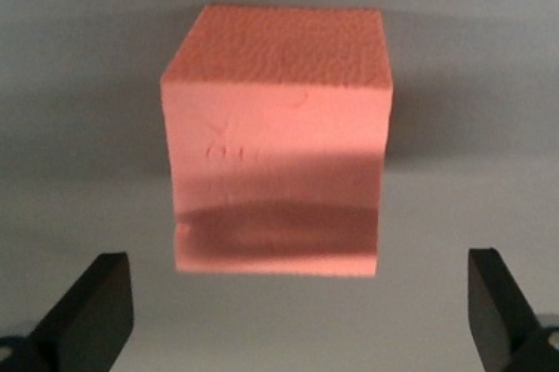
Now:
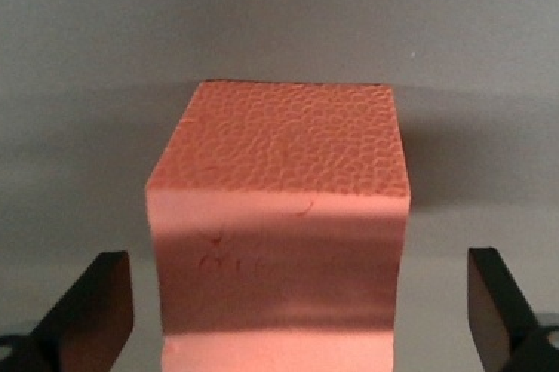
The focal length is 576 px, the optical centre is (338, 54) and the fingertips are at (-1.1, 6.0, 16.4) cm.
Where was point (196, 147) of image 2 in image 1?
[204, 52]
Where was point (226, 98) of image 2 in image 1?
[229, 17]
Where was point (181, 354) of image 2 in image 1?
[191, 235]
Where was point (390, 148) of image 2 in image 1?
[377, 55]
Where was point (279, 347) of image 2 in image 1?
[278, 230]
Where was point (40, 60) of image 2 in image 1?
out of view
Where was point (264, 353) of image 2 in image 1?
[265, 235]
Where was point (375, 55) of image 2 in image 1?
out of view
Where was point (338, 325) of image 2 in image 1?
[330, 211]
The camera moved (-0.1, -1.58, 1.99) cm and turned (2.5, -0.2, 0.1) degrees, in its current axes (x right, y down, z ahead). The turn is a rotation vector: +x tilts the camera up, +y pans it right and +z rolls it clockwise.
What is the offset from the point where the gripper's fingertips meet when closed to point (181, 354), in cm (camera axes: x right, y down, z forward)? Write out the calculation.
Same point in image 1: (191, 235)
Lens distortion: small
With the camera's turn undone = (191, 235) rotated by (-2.5, 0.2, -0.1) degrees = (191, 263)
Shift in y = 263 - 354 = -91 px
Pixels from centre = 263 - 54 = 209 px
Depth = (focal length * move down - pixels from centre * move ahead) / shift = (576 * (-1.58) - 209 * 1.99) / (-91) = (-910.08 - 415.91) / (-91) = -1325.99 / (-91) = 14.6 cm
Right of the camera = (x - centre x) * depth / focal length = (181 - 338) * 14.6 / 576 = -4.0 cm
Down from the camera = (y - centre y) * depth / focal length = (354 - 54) * 14.6 / 576 = 7.6 cm
Offset = (right, down, depth) - fingertips = (-4.0, 7.6, 14.6) - (-1.1, 6.0, 16.4) = (-2.9, 1.6, -1.8) cm
Is that point where the fingertips would close? maybe
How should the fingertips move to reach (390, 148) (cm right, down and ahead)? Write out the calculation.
Same point in image 1: (377, 55)
Lens distortion: small
With the camera's turn undone = (377, 55) rotated by (-2.5, 0.2, -0.1) degrees = (379, 80)
Shift in y = 80 - 148 = -68 px
Pixels from centre = 80 - 54 = 26 px
Depth = (focal length * move down - pixels from centre * move ahead) / shift = (576 * (-1.58) - 26 * 1.99) / (-68) = (-910.08 - 51.74) / (-68) = -961.82 / (-68) = 14.1 cm
Right of the camera = (x - centre x) * depth / focal length = (390 - 338) * 14.1 / 576 = 1.3 cm
Down from the camera = (y - centre y) * depth / focal length = (148 - 54) * 14.1 / 576 = 2.3 cm
Offset = (right, down, depth) - fingertips = (1.3, 2.3, 14.1) - (-1.1, 6.0, 16.4) = (2.4, -3.7, -2.3) cm
Is that point where the fingertips would close? no
